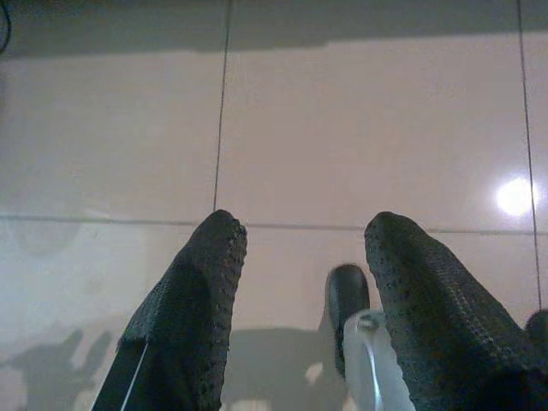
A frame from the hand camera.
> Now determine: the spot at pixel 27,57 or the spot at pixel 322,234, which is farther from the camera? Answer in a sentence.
The farther one is the spot at pixel 27,57.
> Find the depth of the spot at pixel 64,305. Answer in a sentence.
I'd say 28.2 inches.
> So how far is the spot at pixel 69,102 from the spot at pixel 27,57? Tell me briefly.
Roughly 7.1 inches.
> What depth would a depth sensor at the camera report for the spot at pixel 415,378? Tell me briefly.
2.8 inches, roughly.
